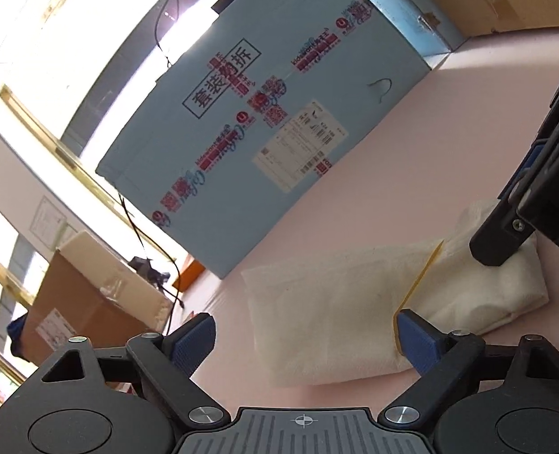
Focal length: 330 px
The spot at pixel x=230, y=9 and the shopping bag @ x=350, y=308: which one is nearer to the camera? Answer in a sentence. The shopping bag @ x=350, y=308 is nearer the lens.
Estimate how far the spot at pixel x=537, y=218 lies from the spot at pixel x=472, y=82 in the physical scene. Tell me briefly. Estimated: 307 mm.
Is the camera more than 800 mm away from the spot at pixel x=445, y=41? no
